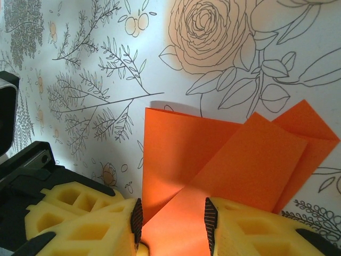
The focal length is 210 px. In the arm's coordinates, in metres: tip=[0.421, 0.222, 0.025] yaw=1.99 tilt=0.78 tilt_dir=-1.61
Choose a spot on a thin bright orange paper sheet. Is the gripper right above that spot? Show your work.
Thin bright orange paper sheet: pixel (181, 144)
Spot straight below the gripper: (181, 203)
Offset right in the picture: about -0.002 m
Offset up in the picture: about 0.027 m
Picture right, in the arm's axes = (cos(yaw), sin(yaw)) = (cos(1.99), sin(1.99)) = (-0.407, 0.913)
Picture up, in the arm's axes = (-sin(yaw), cos(yaw)) = (-0.913, -0.407)
Move = offset right * picture right + offset up * picture up = -0.002 * (-0.407, 0.913) + 0.027 * (-0.913, -0.407) = (-0.024, -0.013) m
New position = tip + move = (0.421, 0.222) + (-0.024, -0.013) = (0.397, 0.209) m
Length of the move = sqrt((-0.024)^2 + (-0.013)^2) = 0.027 m
Lined up (within 0.02 m)? 0.027 >= 0.02, so no
